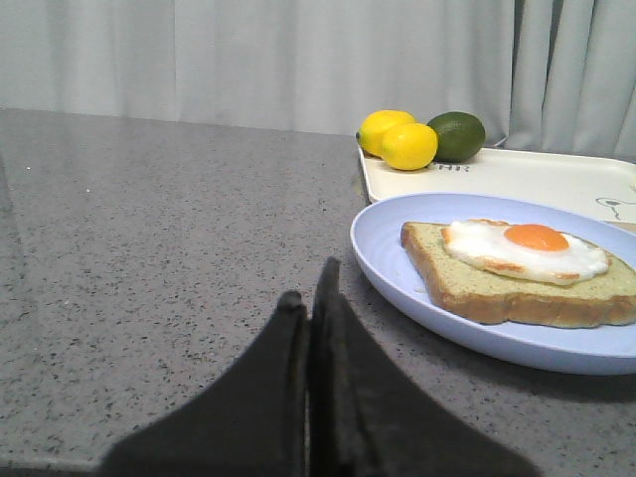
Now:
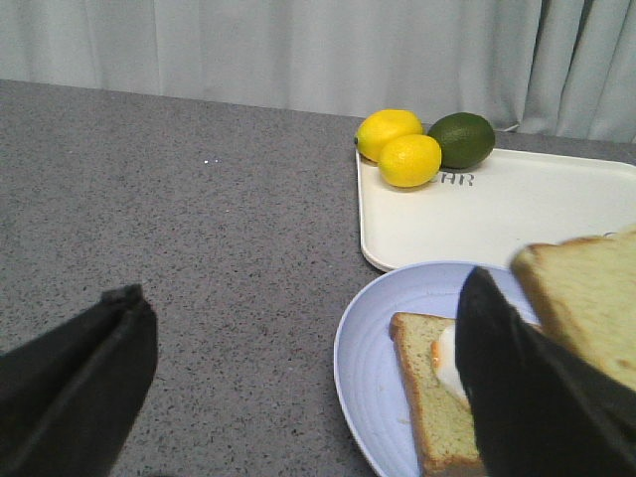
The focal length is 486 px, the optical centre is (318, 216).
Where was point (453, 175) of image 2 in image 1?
[450, 166]
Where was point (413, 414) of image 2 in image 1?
[429, 278]
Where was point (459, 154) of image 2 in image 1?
[453, 144]
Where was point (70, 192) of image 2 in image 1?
[96, 169]
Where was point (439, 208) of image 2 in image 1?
[439, 182]
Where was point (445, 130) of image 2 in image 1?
[439, 124]
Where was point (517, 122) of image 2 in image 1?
[504, 136]
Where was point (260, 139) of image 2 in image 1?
[269, 145]
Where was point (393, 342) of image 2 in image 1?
[404, 248]
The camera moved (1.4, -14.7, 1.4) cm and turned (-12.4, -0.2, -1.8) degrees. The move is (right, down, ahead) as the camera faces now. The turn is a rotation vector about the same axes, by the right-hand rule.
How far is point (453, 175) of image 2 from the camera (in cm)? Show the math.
Same point in image 1: (450, 166)
Lens distortion: small
With the camera's turn undone = (450, 166) rotated by (12.4, 0.2, 1.8) degrees = (461, 60)
Disparity in y = 60 - 175 = -115 px
Pixels from centre = 60 - 216 = -156 px
Depth = (focal length · move down - pixels from centre · move ahead) / disparity = (486 · (-14.7) - (-156) · 1.4) / (-115) = (-7144.2 - (-218.4)) / (-115) = -6925.8 / (-115) = 60.2 cm
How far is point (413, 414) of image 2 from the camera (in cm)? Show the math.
Same point in image 1: (429, 278)
Lens distortion: small
With the camera's turn undone = (429, 278) rotated by (12.4, 0.2, 1.8) degrees = (430, 176)
Disparity in y = 176 - 414 = -238 px
Pixels from centre = 176 - 216 = -40 px
Depth = (focal length · move down - pixels from centre · move ahead) / disparity = (486 · (-14.7) - (-40) · 1.4) / (-238) = (-7144.2 - (-56)) / (-238) = -7088.2 / (-238) = 29.8 cm
